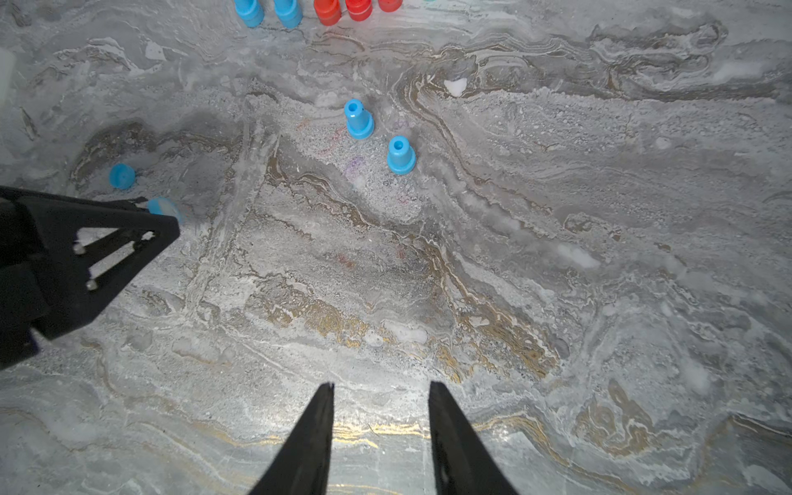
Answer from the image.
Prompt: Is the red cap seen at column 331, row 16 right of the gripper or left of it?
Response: left

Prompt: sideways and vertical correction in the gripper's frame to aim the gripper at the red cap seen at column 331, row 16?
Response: 5.8 cm to the left; 15.5 cm up

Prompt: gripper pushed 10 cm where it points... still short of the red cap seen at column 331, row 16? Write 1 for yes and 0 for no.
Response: 1

